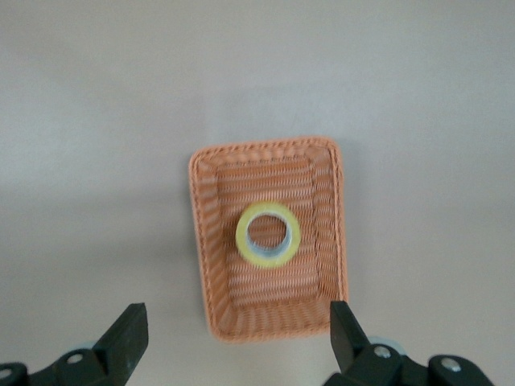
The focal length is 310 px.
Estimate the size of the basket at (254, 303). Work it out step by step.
True size: about 33.4 cm
Edges: (262, 141), (281, 337)
Apparent size = sqrt((281 - 262)^2 + (337 - 141)^2) = 197 px
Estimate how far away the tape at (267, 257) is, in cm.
54.4
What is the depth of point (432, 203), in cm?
56.6
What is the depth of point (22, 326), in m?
0.578
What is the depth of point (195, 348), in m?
0.593
